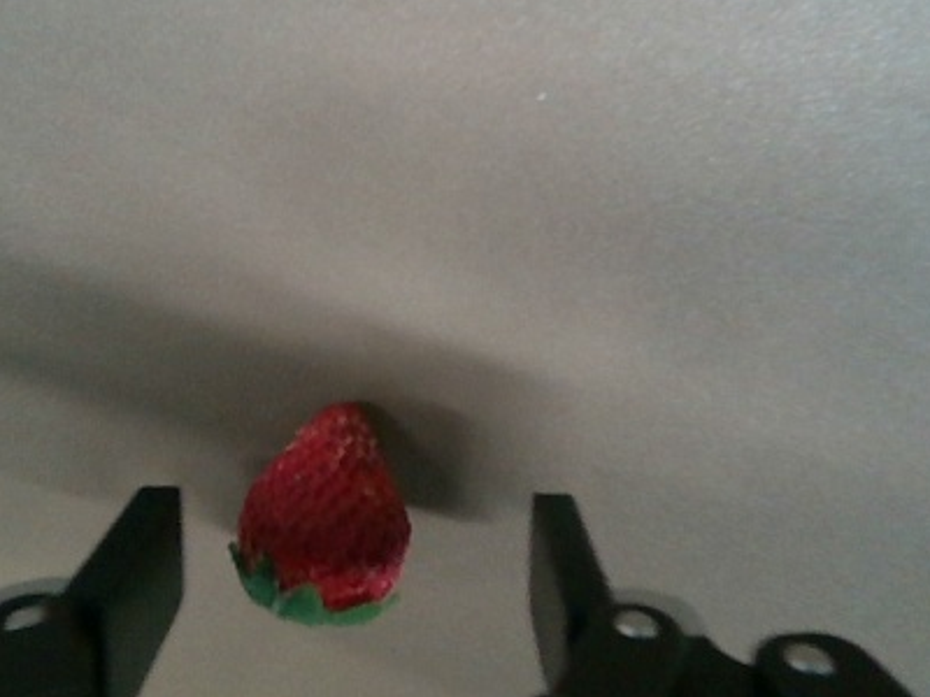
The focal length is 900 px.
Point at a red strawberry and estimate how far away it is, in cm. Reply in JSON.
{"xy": [324, 523], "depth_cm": 15.2}
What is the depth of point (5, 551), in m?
0.180
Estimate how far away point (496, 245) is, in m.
0.160
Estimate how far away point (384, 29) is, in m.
0.151
